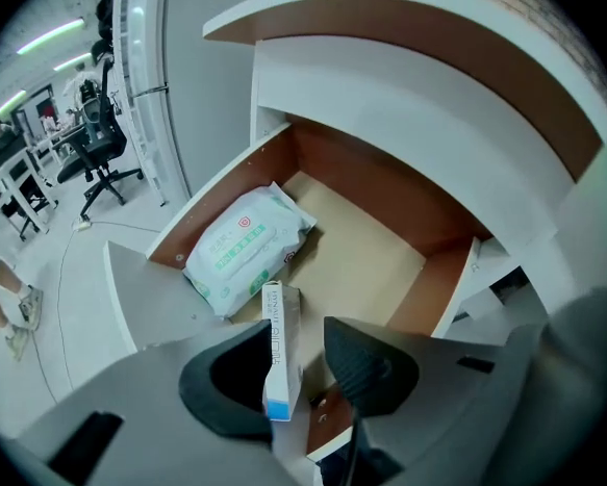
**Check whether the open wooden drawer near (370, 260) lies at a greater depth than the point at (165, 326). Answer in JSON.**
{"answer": true}

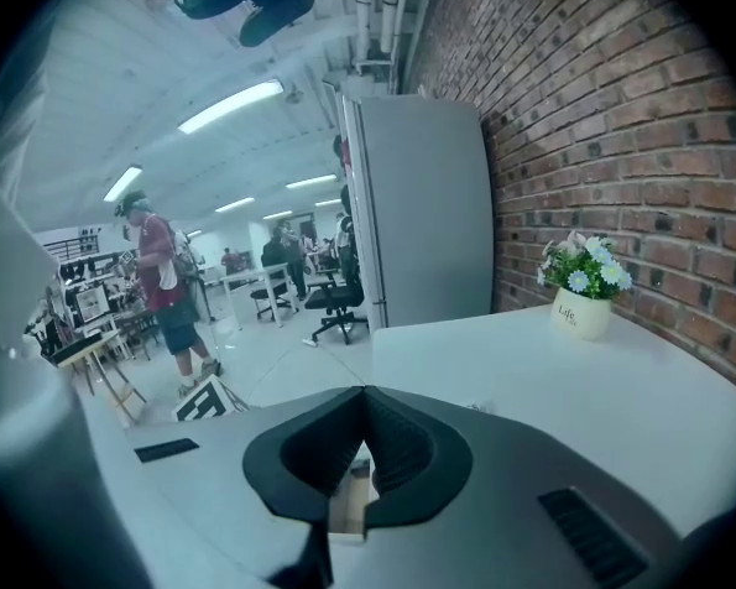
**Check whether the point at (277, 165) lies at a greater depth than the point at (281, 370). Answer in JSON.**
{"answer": true}

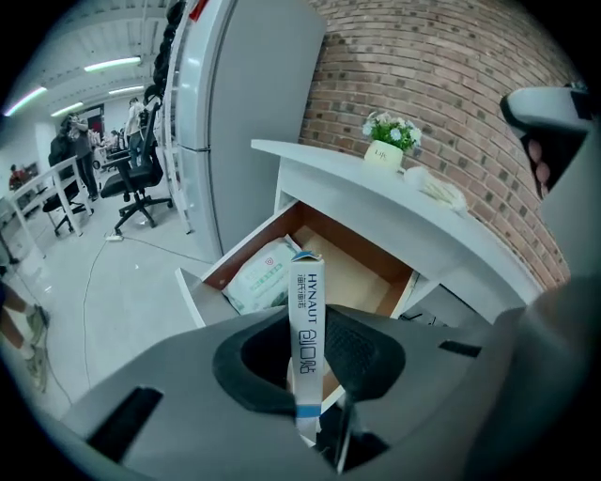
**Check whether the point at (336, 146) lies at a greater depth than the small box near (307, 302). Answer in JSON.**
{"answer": true}

